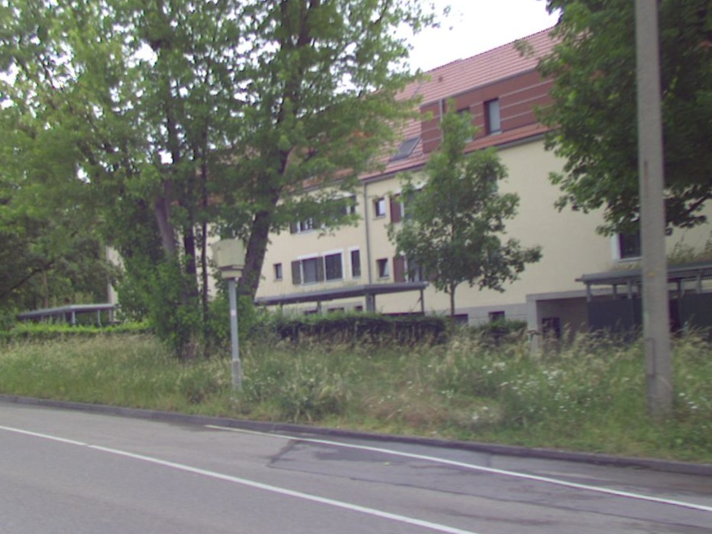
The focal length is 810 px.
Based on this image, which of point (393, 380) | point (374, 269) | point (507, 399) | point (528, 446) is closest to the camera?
point (528, 446)

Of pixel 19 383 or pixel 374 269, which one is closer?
pixel 19 383

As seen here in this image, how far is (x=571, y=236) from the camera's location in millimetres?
31615

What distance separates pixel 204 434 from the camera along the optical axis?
11574mm

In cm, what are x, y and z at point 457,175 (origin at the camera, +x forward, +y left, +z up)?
(2590, -307, 272)

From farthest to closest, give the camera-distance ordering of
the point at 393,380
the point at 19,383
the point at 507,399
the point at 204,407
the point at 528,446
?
the point at 19,383, the point at 393,380, the point at 204,407, the point at 507,399, the point at 528,446

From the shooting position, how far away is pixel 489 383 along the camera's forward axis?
1298 cm

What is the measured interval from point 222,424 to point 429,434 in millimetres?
3616

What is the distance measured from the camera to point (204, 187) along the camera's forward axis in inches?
900

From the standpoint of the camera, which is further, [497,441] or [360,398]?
[360,398]

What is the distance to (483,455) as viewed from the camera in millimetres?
9736

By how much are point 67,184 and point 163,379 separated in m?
7.38

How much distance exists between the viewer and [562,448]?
9.39 m

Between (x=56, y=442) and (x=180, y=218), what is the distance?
804 cm

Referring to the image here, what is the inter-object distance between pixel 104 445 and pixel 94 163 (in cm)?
1177

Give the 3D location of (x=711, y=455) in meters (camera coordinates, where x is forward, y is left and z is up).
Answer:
(8.71, -3.61, -1.89)

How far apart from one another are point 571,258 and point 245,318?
16.6 meters

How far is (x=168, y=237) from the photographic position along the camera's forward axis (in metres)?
18.2

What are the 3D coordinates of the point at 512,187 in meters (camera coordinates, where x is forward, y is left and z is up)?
(33.40, -6.10, 3.05)

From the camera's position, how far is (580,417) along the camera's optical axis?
33.3 ft

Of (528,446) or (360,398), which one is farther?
(360,398)

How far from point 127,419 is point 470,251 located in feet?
50.9

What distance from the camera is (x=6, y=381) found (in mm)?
17852
